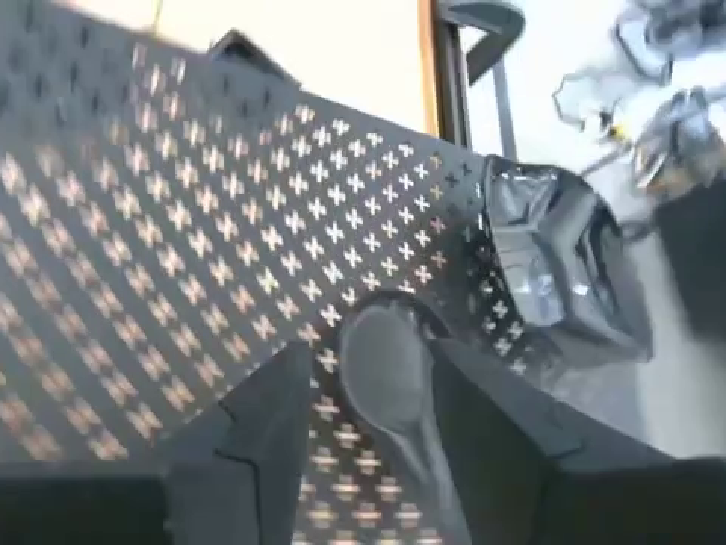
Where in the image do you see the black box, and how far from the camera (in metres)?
(557, 261), 0.198 metres

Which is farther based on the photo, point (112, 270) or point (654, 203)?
point (654, 203)

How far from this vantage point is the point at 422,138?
22.1 centimetres

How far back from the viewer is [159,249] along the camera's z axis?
14.5cm

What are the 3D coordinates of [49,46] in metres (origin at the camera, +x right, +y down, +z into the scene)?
(-0.098, -0.071, 0.146)

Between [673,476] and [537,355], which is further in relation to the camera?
[537,355]

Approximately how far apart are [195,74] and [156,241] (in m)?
0.065

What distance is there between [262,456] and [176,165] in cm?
12.3

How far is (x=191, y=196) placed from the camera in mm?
156

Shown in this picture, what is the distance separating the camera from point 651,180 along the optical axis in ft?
7.474

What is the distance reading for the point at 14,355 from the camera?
0.118m

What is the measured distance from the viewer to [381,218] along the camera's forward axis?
194 mm

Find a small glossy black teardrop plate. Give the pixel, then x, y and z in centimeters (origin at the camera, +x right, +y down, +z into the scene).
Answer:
(387, 371), at (0.8, 3.5, 17.3)

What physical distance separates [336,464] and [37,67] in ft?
0.500

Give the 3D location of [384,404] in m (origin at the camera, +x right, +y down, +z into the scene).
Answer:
(0.007, 0.045, 0.168)

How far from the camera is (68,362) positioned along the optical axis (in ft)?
0.405

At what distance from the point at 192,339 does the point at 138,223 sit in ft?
0.128

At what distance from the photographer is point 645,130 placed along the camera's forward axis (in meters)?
2.439

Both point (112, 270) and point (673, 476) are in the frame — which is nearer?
point (673, 476)
